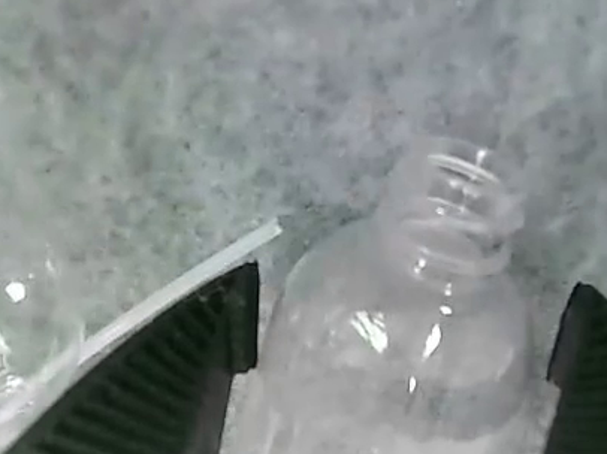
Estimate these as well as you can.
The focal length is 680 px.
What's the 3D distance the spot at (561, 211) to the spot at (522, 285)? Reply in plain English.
The actual distance between the spot at (561, 211) and the spot at (522, 285) is close to 1.8 centimeters.

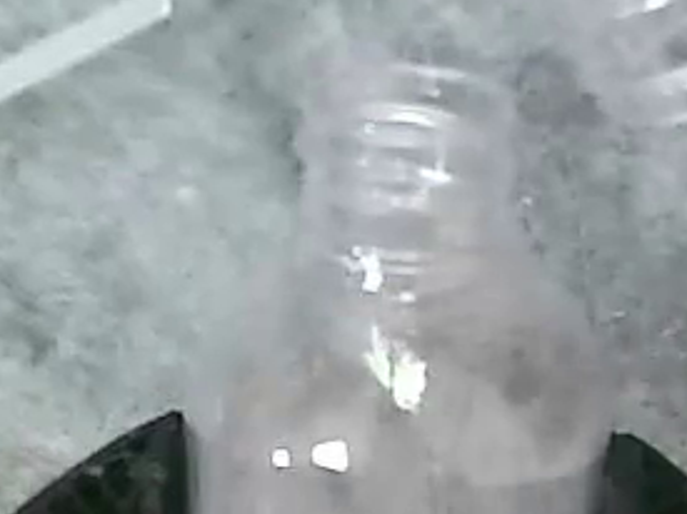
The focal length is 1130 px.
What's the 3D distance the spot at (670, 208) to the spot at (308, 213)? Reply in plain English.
The actual distance between the spot at (670, 208) and the spot at (308, 213) is close to 4.0 centimeters.

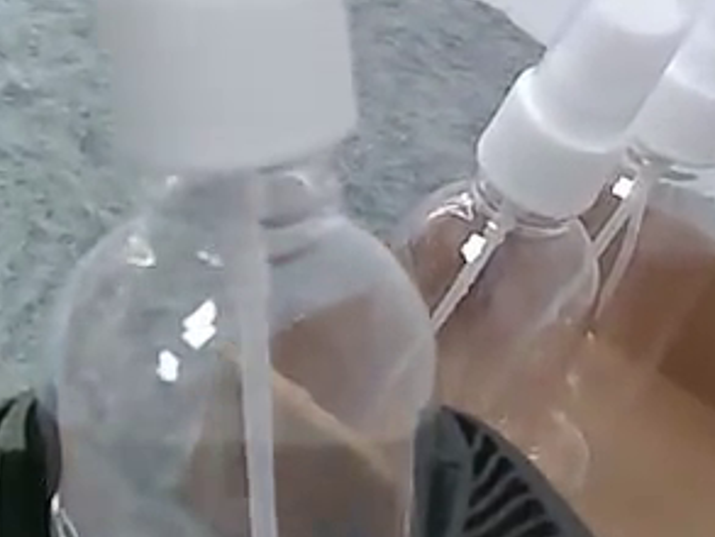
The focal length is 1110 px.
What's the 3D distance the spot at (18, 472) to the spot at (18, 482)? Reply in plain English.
The actual distance between the spot at (18, 472) and the spot at (18, 482) is close to 0.1 centimeters.

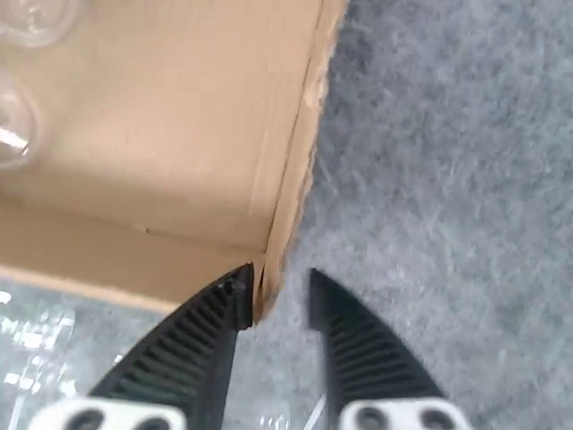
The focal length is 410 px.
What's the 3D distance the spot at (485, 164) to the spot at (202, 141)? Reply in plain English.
The actual distance between the spot at (485, 164) and the spot at (202, 141) is close to 11.5 centimeters.

